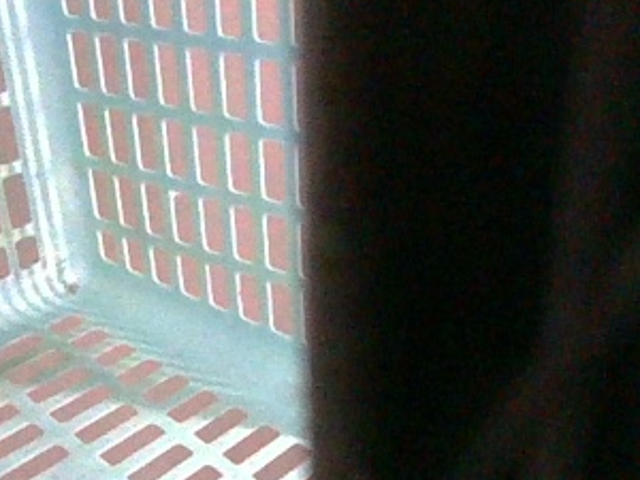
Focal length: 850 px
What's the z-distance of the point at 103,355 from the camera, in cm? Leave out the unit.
32.7
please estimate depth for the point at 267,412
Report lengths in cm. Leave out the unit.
29.5
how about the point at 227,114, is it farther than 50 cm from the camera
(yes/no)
No.
